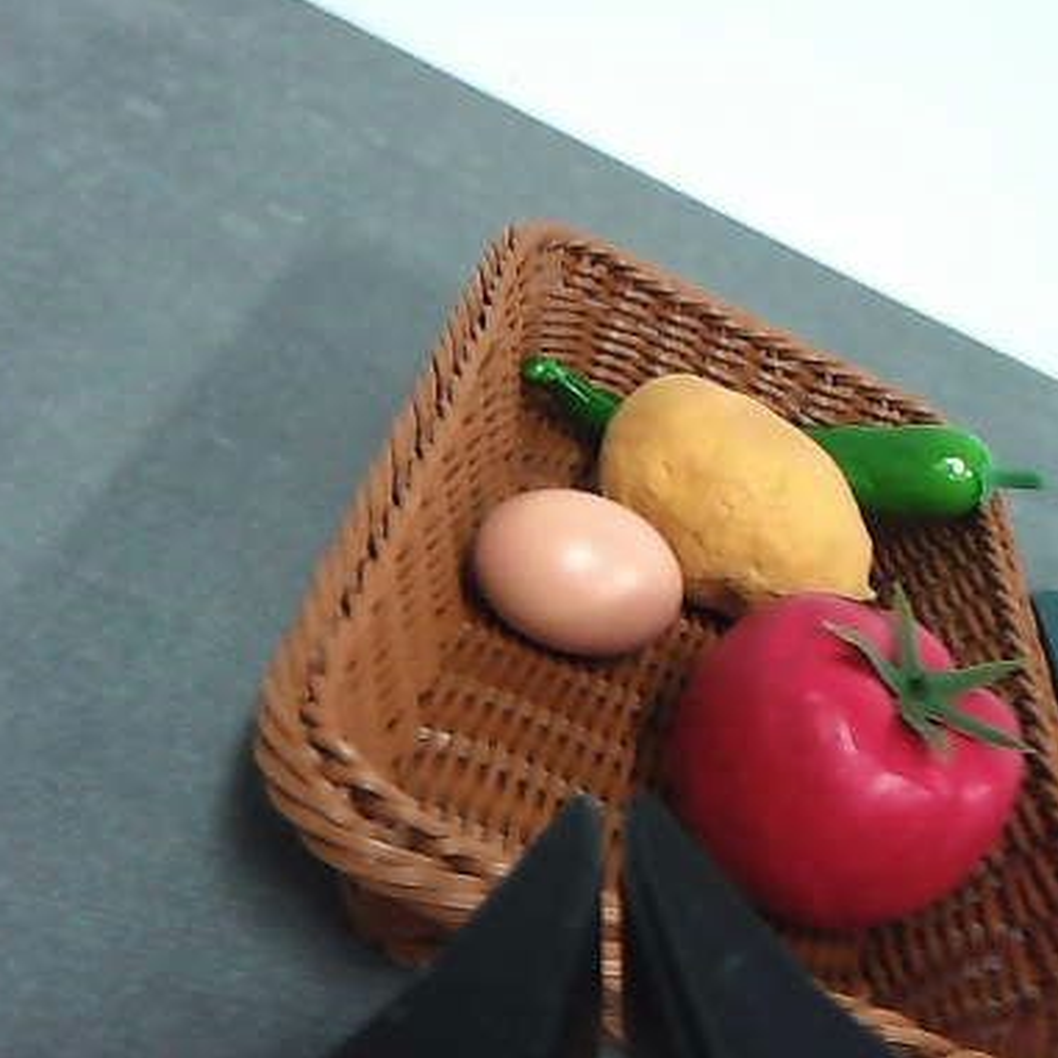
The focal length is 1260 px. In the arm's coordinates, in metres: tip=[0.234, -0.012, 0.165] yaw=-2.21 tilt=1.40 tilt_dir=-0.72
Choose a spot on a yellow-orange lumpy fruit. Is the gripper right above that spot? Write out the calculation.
Yellow-orange lumpy fruit: pixel (737, 487)
Where the gripper would land: below the image
Error right in the image ≈ 0.070 m
Error up in the image ≈ 0.225 m
Image right, in the arm's axes = (cos(yaw), sin(yaw)) = (cos(-2.21), sin(-2.21)) = (-0.597, -0.803)
Image up, in the arm's axes = (-sin(yaw), cos(yaw)) = (0.803, -0.597)
Move = error right × image right + error up × image up = 0.070 × (-0.597, -0.803) + 0.225 × (0.803, -0.597) = (0.139, -0.191) m
New position = tip + move = (0.234, -0.012) + (0.139, -0.191) = (0.373, -0.203) m
Length of the move = √(0.139² + (-0.191)²) = 0.236 m
Lined up (within 0.02 m)? 0.236 ≥ 0.02, so no
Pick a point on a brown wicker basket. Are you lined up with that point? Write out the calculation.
Brown wicker basket: pixel (384, 695)
Where the gripper would land: below the image
Error right in the image ≈ -0.008 m
Error up in the image ≈ 0.133 m
Image right, in the arm's axes = (cos(yaw), sin(yaw)) = (cos(-2.21), sin(-2.21)) = (-0.597, -0.803)
Image up, in the arm's axes = (-sin(yaw), cos(yaw)) = (0.803, -0.597)
Move = error right × image right + error up × image up = -0.008 × (-0.597, -0.803) + 0.133 × (0.803, -0.597) = (0.112, -0.073) m
New position = tip + move = (0.234, -0.012) + (0.112, -0.073) = (0.346, -0.085) m
Length of the move = √(0.112² + (-0.073)²) = 0.134 m
Lined up (within 0.02 m)? 0.134 ≥ 0.02, so no
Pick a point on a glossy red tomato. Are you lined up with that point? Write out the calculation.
Glossy red tomato: pixel (842, 756)
Where the gripper would land: below the image
Error right in the image ≈ 0.085 m
Error up in the image ≈ 0.118 m
Image right, in the arm's axes = (cos(yaw), sin(yaw)) = (cos(-2.21), sin(-2.21)) = (-0.597, -0.803)
Image up, in the arm's axes = (-sin(yaw), cos(yaw)) = (0.803, -0.597)
Move = error right × image right + error up × image up = 0.085 × (-0.597, -0.803) + 0.118 × (0.803, -0.597) = (0.044, -0.139) m
New position = tip + move = (0.234, -0.012) + (0.044, -0.139) = (0.278, -0.151) m
Length of the move = √(0.044² + (-0.139)²) = 0.146 m
Lined up (within 0.02 m)? 0.146 ≥ 0.02, so no
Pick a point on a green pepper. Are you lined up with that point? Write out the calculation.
Green pepper: pixel (898, 459)
Where the gripper would land: below the image
Error right in the image ≈ 0.133 m
Error up in the image ≈ 0.281 m
Image right, in the arm's axes = (cos(yaw), sin(yaw)) = (cos(-2.21), sin(-2.21)) = (-0.597, -0.803)
Image up, in the arm's axes = (-sin(yaw), cos(yaw)) = (0.803, -0.597)
Move = error right × image right + error up × image up = 0.133 × (-0.597, -0.803) + 0.281 × (0.803, -0.597) = (0.146, -0.275) m
New position = tip + move = (0.234, -0.012) + (0.146, -0.275) = (0.380, -0.287) m
Length of the move = √(0.146² + (-0.275)²) = 0.311 m
Lined up (within 0.02 m)? 0.311 ≥ 0.02, so no
